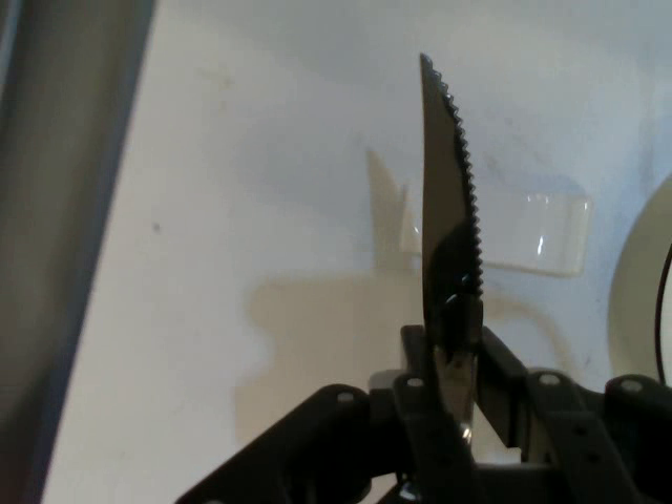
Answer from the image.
Relative to the surface at (569, 421), the surface at (251, 414) is further back by 188mm.
